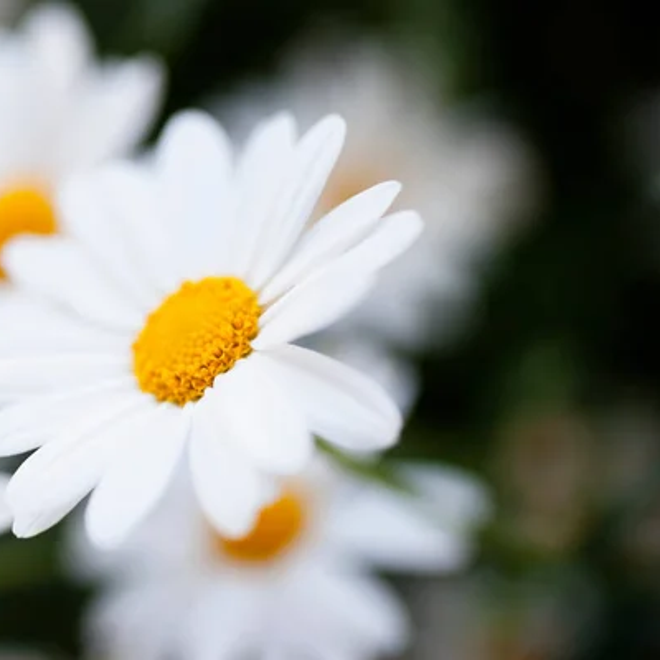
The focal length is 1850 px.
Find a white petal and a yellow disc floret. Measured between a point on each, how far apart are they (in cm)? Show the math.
White petal: at (297, 195), depth ≈ 18.5 cm
Yellow disc floret: at (195, 339), depth ≈ 18.8 cm
Difference across the image ≈ 1.8 cm
Depth difference = 18.8 - 18.5 = 0.3 cm
Total distance = sqrt(difference across the image^2 + depth difference^2) = sqrt(1.8^2 + 0.3^2) = 1.8 cm
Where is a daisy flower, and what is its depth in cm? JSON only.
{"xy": [188, 330], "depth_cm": 18.9}
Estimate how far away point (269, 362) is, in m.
0.180
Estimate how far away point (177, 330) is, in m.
0.191
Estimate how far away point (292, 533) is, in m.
0.233
